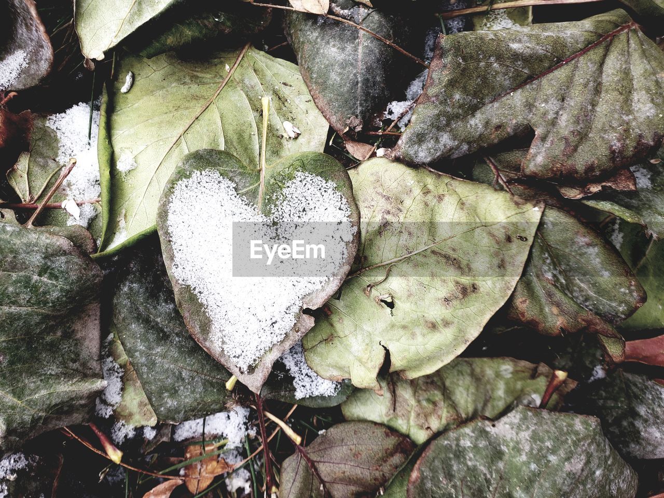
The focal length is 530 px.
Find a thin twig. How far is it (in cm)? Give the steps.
Location: (108, 457)
Opposite edges: (60, 429), (197, 477)
Size in pixels = √((197 − 60)² + (477 − 429)²) = 145 px
Actual size ≈ 3.9 cm
Depth = focal length × actual size / size in pixels = 530 × 3.9 / 145 = 14.3 cm
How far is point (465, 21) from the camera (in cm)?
14.4
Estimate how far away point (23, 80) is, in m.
0.141
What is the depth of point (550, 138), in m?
0.127
